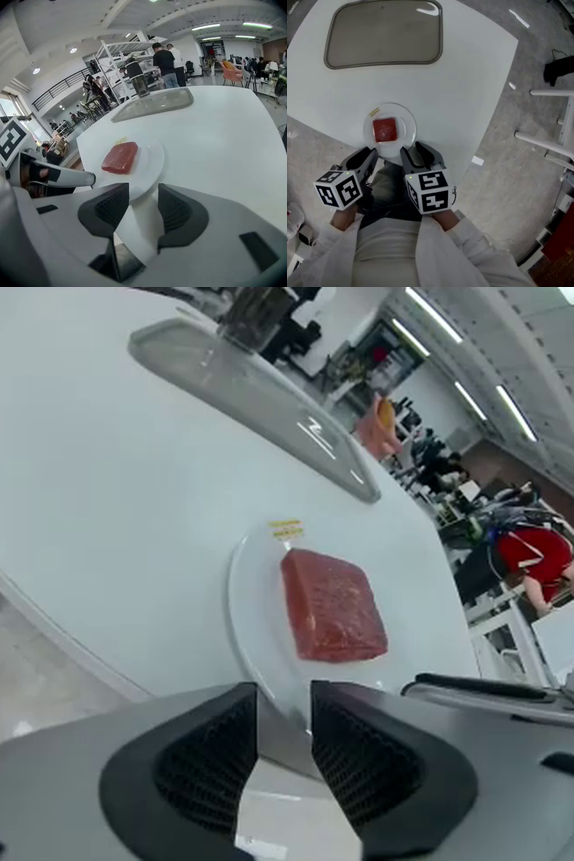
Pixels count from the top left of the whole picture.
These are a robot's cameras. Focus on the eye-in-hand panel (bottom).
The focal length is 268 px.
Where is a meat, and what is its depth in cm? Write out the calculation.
Location: (332, 608)
Edges: (319, 553), (346, 662)
Size in pixels = sqrt((346 - 319)**2 + (662 - 553)**2) = 112 px
Real size ~ 6.3 cm
Depth = focal length * real size / size in pixels = 268 * 6.3 / 112 = 15.1 cm
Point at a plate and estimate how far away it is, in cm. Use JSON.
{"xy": [252, 604], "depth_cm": 13.3}
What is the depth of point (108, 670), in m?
0.080
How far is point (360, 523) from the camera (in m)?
0.295
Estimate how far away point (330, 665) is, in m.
0.143
